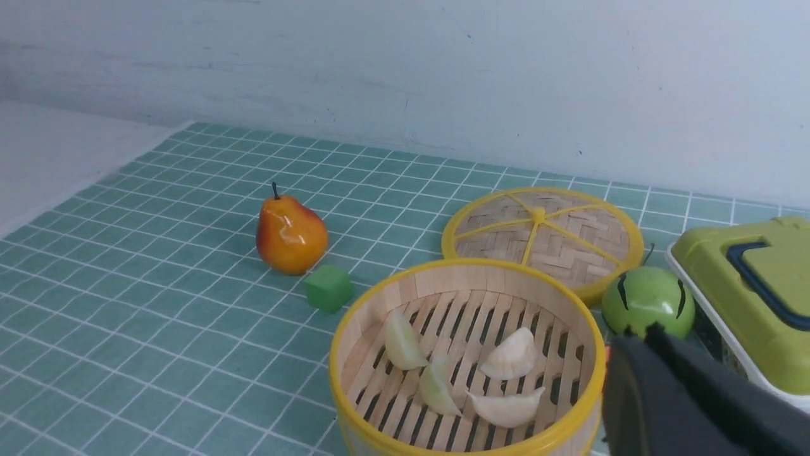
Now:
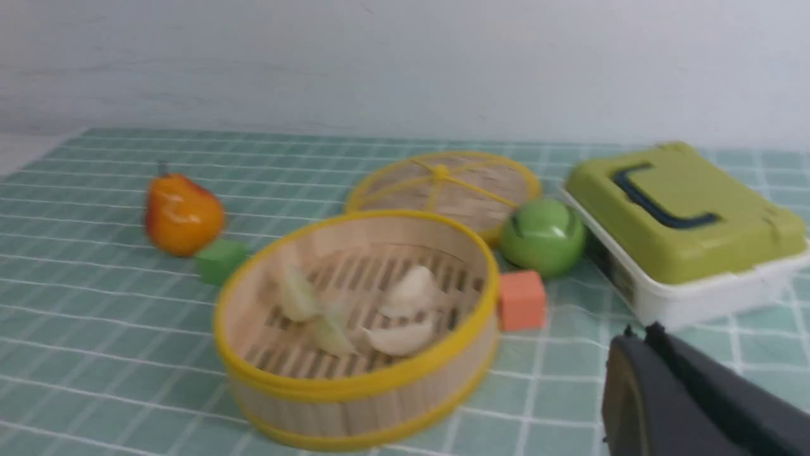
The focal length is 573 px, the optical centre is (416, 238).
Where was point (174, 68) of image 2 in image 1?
[282, 75]
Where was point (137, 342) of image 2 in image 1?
[250, 362]
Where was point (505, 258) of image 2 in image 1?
[606, 322]
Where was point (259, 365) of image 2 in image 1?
[368, 412]
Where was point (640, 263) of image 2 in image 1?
[755, 361]
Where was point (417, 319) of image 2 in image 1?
[519, 384]
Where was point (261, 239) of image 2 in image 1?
[362, 264]
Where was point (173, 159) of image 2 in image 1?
[275, 165]
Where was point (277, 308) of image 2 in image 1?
[382, 349]
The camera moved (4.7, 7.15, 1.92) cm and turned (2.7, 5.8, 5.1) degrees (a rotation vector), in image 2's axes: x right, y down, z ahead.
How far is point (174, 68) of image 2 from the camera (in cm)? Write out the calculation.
In image 1: (282, 75)
Lens distortion: small
With the camera's turn undone = (282, 75) rotated by (-2.7, -5.8, -5.1) degrees = (208, 115)
Disparity in y = 115 - 68 = 47 px
Pixels from centre = 115 - 238 = -123 px
Depth = (focal length * move down - pixels from centre * move ahead) / disparity = (573 * 7.15 - (-123) * 1.92) / 47 = (4096.95 - (-236.16)) / 47 = 4333.11 / 47 = 92.2 cm
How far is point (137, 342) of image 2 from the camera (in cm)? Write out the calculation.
In image 1: (250, 362)
Lens distortion: small
With the camera's turn undone = (250, 362) rotated by (-2.7, -5.8, -5.1) degrees = (196, 413)
Disparity in y = 413 - 342 = 71 px
Pixels from centre = 413 - 238 = 175 px
Depth = (focal length * move down - pixels from centre * move ahead) / disparity = (573 * 7.15 - 175 * 1.92) / 71 = (4096.95 - 336) / 71 = 3760.95 / 71 = 53.0 cm
